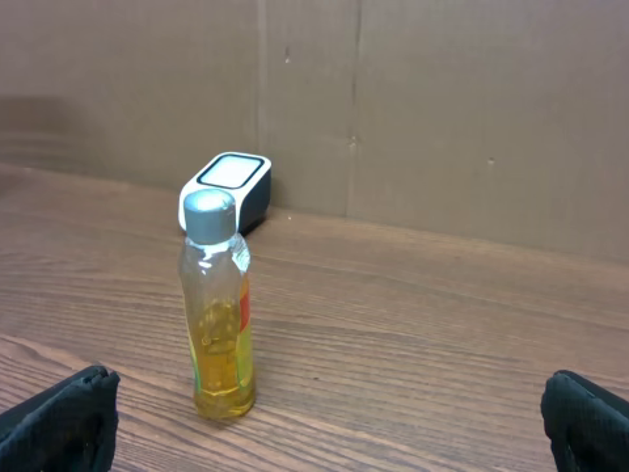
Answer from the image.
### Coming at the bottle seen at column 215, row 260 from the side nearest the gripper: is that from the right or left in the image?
right

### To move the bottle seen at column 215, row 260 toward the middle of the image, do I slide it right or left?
right

